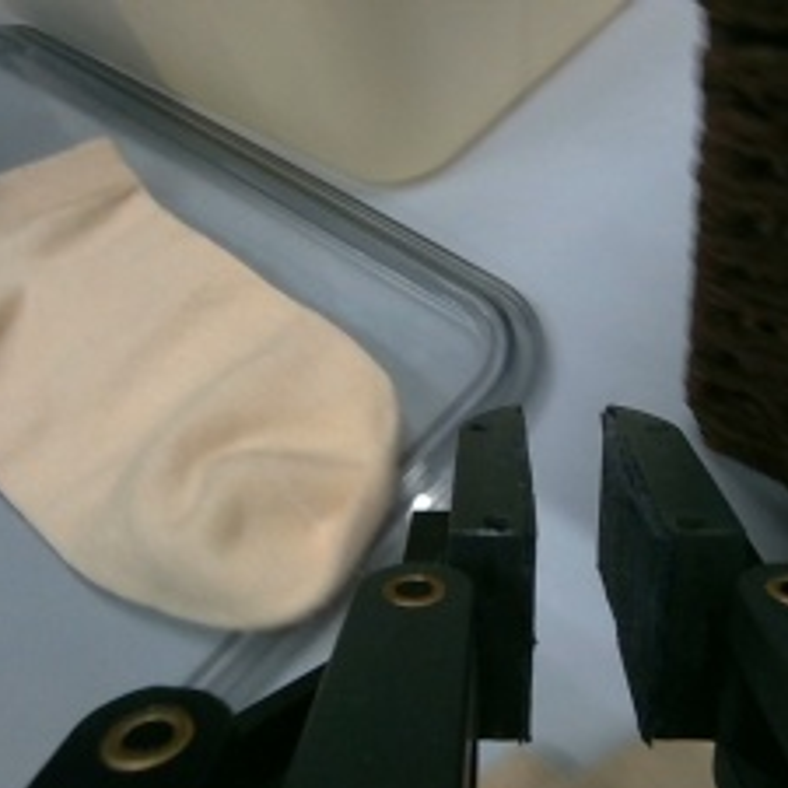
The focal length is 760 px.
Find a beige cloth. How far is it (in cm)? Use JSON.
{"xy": [169, 411], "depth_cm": 17.8}
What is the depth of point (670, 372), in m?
0.179
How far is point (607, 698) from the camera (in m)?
0.141
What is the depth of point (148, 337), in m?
0.193
